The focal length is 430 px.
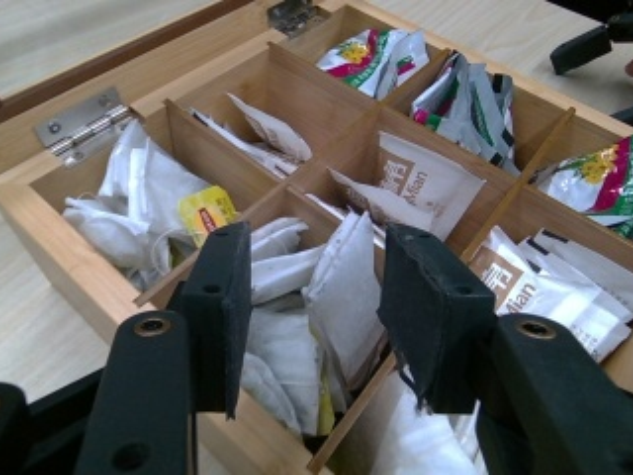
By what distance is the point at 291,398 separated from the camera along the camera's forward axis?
0.14 m

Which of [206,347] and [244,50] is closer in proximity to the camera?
[206,347]

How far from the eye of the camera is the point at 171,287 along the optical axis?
5.44 inches

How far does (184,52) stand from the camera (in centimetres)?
19.9

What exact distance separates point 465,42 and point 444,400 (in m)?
0.39

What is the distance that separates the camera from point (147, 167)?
0.16m

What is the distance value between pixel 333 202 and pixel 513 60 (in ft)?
0.94

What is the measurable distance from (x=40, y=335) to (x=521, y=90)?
0.27 m

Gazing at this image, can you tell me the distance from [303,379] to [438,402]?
0.07 meters

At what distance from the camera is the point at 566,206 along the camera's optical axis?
17.9 cm

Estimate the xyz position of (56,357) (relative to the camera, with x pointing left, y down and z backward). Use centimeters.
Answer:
(12.0, 5.5, -18.8)

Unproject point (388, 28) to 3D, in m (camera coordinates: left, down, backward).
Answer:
(-0.041, -0.121, -0.252)

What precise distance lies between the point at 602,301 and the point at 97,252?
0.19 metres

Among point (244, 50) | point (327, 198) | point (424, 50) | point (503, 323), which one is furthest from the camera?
point (424, 50)

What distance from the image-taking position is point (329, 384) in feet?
0.48

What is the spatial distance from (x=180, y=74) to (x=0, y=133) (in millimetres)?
82

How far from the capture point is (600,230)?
17.6 cm

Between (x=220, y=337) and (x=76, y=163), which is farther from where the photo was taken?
(x=76, y=163)

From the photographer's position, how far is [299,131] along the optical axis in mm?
240

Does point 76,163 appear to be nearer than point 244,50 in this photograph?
Yes

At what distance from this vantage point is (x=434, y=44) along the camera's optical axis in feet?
0.80

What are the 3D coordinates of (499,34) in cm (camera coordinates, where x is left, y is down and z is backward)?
(-17.0, -18.9, -41.3)

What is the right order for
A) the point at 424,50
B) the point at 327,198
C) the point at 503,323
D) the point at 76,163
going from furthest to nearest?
the point at 424,50 → the point at 327,198 → the point at 76,163 → the point at 503,323
